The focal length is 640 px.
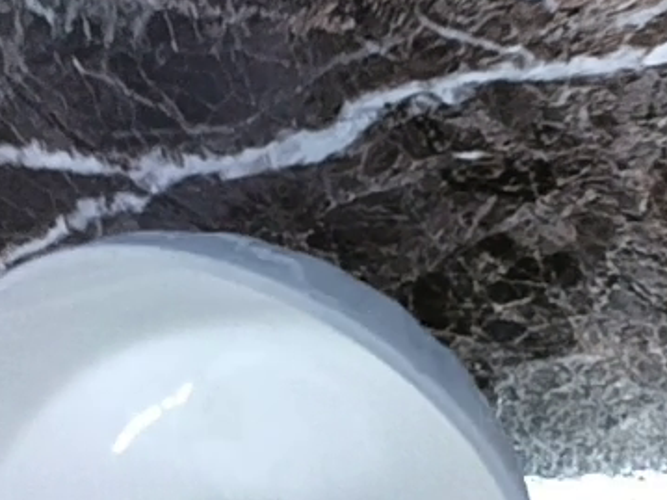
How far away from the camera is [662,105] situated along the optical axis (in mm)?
124

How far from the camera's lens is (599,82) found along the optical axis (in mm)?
126

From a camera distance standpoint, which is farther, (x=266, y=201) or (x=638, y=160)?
(x=266, y=201)

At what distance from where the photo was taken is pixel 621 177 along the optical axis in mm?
129

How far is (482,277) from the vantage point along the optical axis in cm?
14.0

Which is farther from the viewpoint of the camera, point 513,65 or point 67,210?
point 67,210

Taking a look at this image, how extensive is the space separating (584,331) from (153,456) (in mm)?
103

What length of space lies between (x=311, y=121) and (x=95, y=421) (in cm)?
8.1

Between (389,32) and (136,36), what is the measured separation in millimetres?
63

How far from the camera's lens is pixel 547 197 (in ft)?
0.438

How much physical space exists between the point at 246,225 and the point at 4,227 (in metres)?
0.076

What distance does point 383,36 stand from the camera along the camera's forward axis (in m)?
0.135

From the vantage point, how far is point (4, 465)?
11.7 centimetres

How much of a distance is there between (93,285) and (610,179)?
106mm

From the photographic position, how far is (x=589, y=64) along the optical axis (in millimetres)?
126

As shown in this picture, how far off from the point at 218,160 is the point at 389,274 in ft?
0.158

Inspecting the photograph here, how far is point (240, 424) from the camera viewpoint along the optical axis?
5.48 inches

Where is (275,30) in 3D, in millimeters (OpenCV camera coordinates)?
(-14, -50, 140)

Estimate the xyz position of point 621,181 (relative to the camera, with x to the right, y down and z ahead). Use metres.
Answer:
(0.063, -0.015, 0.129)

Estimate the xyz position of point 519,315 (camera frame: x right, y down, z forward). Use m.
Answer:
(0.042, 0.015, 0.140)

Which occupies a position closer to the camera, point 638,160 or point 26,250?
point 638,160
